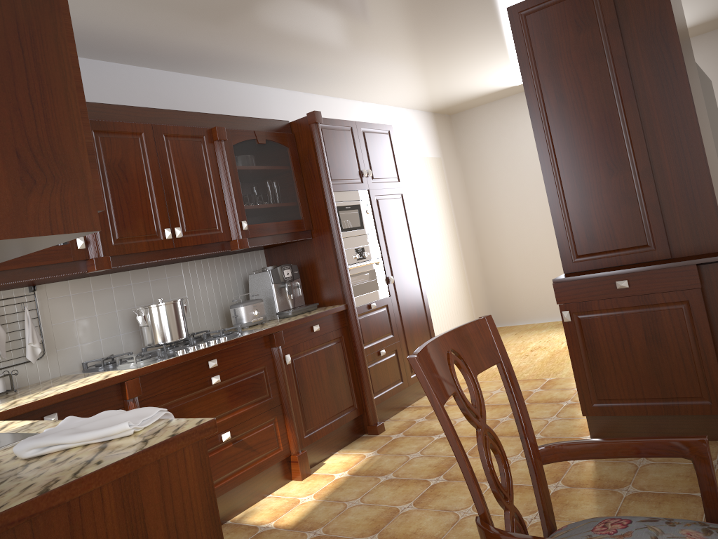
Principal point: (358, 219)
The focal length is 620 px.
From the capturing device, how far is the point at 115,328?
3228 millimetres

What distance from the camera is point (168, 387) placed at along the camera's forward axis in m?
2.75

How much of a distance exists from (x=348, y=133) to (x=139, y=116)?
158 cm

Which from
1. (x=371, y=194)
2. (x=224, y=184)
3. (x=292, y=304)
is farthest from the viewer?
(x=371, y=194)

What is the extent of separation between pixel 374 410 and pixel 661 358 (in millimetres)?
1727

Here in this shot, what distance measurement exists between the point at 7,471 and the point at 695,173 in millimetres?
2801

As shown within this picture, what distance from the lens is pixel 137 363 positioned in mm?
2755

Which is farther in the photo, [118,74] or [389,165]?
[389,165]

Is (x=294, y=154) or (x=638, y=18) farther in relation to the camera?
(x=294, y=154)

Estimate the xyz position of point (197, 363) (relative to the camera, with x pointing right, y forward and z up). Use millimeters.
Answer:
(-755, 2895, -669)

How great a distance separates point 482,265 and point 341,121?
3.37 metres

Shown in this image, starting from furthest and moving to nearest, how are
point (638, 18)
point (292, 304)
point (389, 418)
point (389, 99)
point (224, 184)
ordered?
point (389, 99) → point (389, 418) → point (292, 304) → point (224, 184) → point (638, 18)

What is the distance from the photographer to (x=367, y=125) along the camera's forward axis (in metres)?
4.51

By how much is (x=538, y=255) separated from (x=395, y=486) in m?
4.22

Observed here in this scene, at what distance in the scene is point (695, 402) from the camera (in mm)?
2693

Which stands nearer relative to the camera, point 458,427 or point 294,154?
point 458,427

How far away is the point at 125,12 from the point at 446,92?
359 centimetres

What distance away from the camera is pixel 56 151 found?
1.22 m

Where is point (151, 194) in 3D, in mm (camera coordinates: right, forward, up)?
(-1010, 3022, 122)

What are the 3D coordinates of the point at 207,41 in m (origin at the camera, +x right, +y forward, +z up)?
(-0.86, 3.50, 1.01)

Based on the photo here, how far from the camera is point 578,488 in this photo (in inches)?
98.6

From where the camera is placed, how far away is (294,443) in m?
3.27

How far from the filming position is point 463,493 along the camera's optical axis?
268cm
